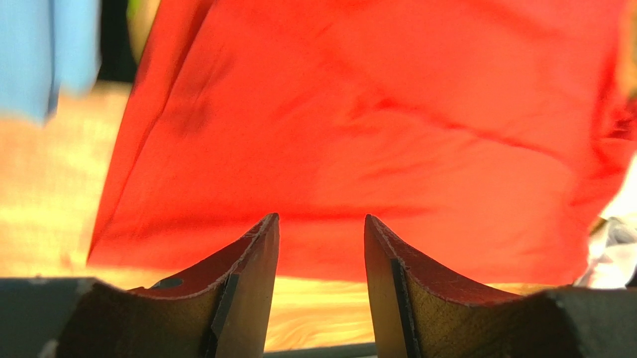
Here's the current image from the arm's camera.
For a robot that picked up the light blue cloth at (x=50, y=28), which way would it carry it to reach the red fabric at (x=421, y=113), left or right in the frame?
right

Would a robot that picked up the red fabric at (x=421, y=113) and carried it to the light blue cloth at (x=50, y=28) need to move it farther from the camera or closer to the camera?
closer

